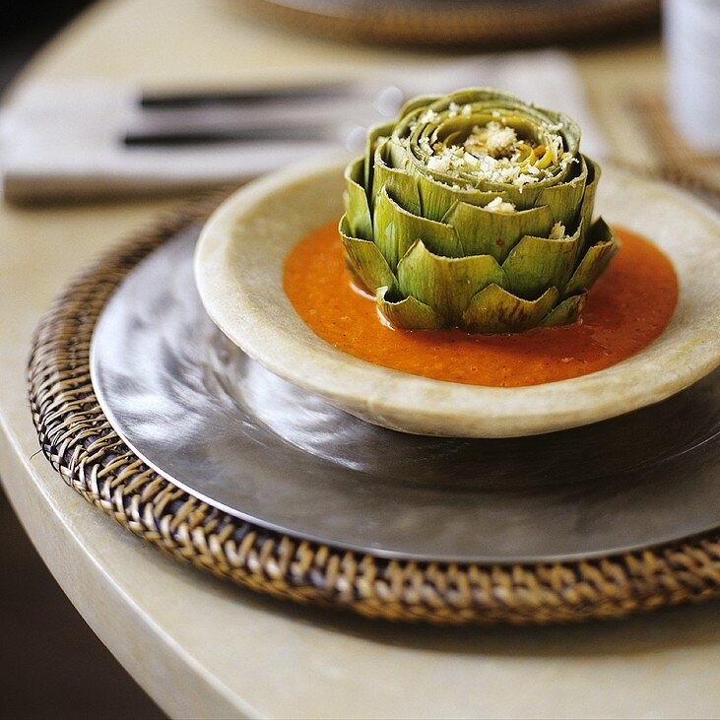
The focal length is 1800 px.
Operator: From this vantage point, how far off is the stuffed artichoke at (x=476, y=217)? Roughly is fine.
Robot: ~64 centimetres.
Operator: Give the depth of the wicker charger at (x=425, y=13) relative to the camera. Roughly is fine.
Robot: ~101 centimetres.
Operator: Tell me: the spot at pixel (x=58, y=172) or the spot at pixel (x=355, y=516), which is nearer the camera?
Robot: The spot at pixel (x=355, y=516).
